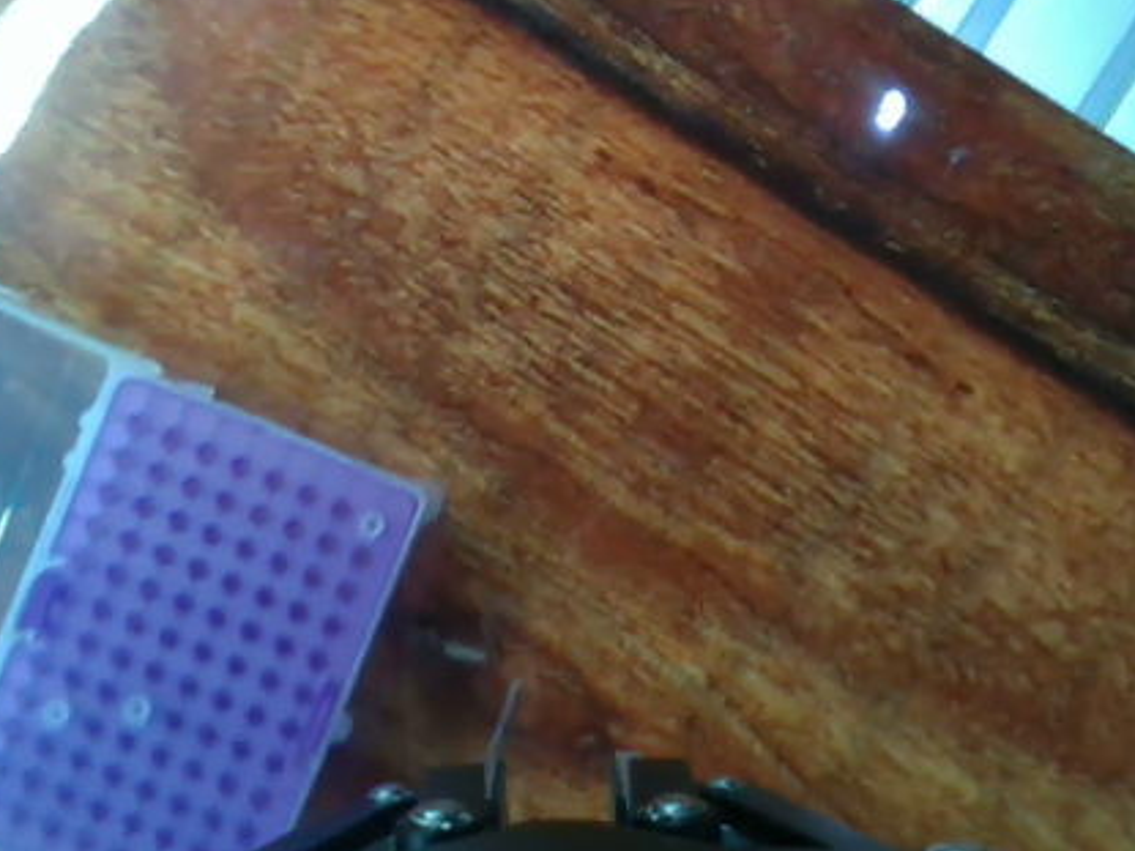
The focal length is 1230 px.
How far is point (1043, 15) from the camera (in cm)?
34.9
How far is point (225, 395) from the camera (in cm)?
35.4
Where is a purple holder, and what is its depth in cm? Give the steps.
Location: (154, 718)
Endpoints: (24, 595), (329, 731)
Size in pixels = √((329 - 24)² + (731 - 595)²) = 334 px
Physical size ≈ 8.3 cm
Depth = focal length × physical size / size in pixels = 1230 × 8.3 / 334 = 30.6 cm
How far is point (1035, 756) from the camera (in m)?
0.340
